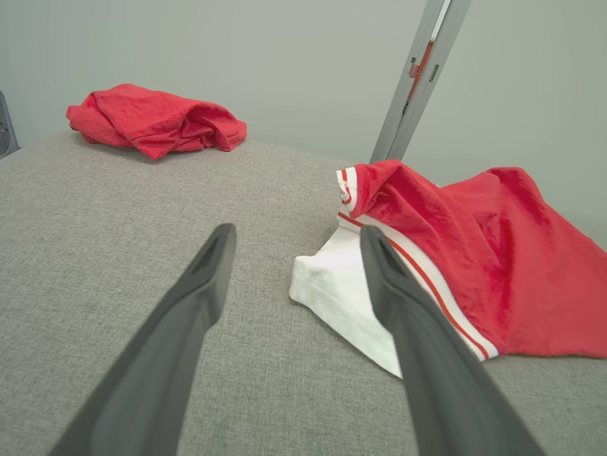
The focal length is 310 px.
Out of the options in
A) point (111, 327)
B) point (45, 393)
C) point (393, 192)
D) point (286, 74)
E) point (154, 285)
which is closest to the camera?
point (45, 393)

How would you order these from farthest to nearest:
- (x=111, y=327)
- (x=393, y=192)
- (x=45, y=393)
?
1. (x=393, y=192)
2. (x=111, y=327)
3. (x=45, y=393)

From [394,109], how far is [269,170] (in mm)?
461

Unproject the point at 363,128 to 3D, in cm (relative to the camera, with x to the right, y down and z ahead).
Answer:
(14.3, -23.7, 72.9)

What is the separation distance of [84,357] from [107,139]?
9.73 inches

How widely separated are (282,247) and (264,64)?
547mm

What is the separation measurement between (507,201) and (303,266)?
0.286 m

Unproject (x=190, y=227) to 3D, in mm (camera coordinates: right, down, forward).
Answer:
(-96, -1, 258)

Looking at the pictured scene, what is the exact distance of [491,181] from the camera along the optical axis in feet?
1.125

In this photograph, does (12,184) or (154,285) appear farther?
(12,184)

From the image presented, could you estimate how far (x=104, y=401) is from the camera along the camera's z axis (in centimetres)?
5.4

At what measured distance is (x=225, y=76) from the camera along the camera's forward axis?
673 mm

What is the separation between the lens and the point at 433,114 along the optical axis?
705 millimetres

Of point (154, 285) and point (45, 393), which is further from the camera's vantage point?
point (154, 285)

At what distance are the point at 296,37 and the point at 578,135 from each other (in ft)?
2.233

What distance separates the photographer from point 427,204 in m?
0.243

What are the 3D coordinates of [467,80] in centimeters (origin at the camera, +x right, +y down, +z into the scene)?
(35.2, -31.8, 65.9)

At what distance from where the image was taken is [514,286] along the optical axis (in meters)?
0.260

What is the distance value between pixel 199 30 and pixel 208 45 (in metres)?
0.033

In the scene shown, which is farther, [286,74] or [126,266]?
[286,74]

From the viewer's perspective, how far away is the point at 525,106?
2.241ft

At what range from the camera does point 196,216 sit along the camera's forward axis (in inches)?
10.64

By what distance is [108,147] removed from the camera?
1.129ft
